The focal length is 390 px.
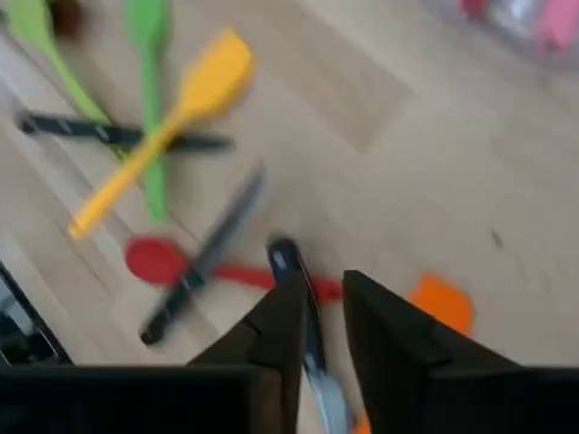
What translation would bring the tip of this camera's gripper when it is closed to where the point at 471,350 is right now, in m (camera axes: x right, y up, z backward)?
(0.020, -0.002, 0.047)

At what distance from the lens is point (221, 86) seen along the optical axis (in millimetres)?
285

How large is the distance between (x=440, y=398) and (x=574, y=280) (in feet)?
0.679

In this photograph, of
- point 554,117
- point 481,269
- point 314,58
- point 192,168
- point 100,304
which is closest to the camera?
point 554,117

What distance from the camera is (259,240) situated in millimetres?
296

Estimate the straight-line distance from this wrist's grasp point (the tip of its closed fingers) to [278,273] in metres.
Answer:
0.148

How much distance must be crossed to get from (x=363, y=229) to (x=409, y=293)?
0.165 ft

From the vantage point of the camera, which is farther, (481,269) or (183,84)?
(183,84)

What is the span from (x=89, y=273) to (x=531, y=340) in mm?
380

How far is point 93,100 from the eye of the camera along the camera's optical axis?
0.348m

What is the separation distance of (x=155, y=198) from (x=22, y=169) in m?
0.226

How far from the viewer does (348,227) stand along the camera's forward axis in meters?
0.264

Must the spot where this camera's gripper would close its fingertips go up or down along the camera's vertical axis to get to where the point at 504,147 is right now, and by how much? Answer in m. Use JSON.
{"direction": "up", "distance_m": 0.058}

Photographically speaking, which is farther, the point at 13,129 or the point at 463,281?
the point at 13,129

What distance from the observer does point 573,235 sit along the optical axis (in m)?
0.208

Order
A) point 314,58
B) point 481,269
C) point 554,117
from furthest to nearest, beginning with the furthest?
point 314,58, point 481,269, point 554,117

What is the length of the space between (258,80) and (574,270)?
0.227 metres

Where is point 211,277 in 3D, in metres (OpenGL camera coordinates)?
(-0.064, -0.050, -0.319)

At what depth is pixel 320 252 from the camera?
27.5 centimetres

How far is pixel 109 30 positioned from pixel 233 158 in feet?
0.557

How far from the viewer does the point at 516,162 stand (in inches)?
8.47

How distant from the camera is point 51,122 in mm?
340

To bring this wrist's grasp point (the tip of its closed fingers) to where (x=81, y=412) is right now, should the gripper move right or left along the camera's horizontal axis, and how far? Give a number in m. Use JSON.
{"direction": "left", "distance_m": 0.028}

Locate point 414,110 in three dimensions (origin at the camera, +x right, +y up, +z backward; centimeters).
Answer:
(7.5, 6.4, -23.5)

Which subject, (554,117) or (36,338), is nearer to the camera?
(554,117)

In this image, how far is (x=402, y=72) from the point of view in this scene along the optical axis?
0.236 metres

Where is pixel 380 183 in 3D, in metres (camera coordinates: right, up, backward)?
(0.058, 0.021, -0.250)
